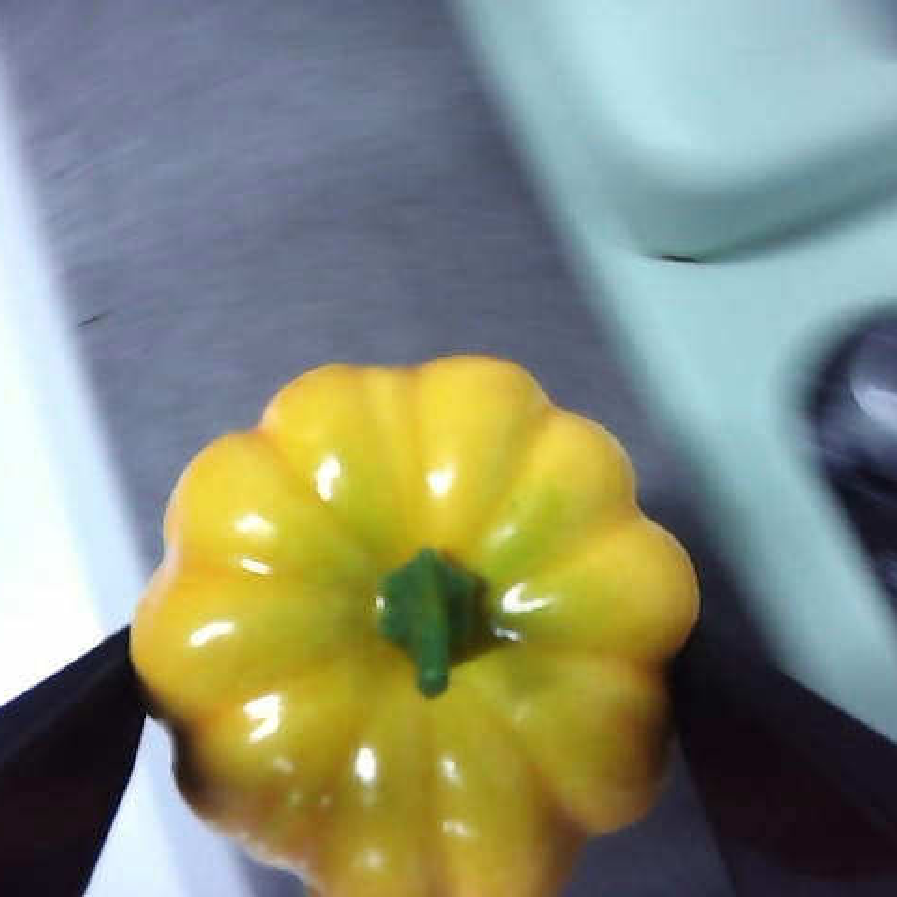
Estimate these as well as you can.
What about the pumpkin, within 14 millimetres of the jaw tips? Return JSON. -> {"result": false}
